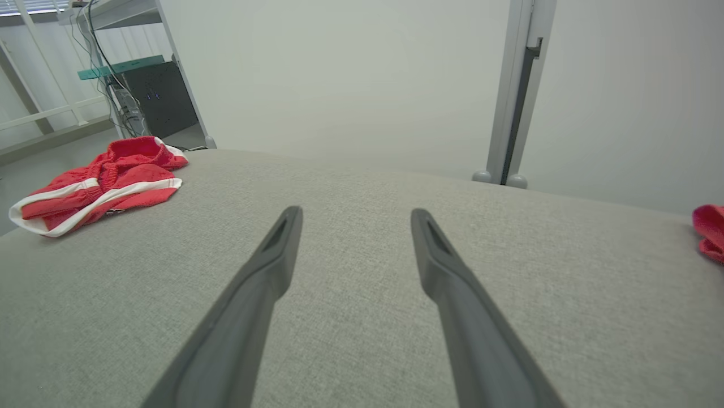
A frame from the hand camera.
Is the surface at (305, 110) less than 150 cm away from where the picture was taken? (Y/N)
Y
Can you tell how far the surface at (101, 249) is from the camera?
Its depth is about 28.9 cm.
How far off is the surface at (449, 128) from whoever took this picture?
60.1 cm or so.
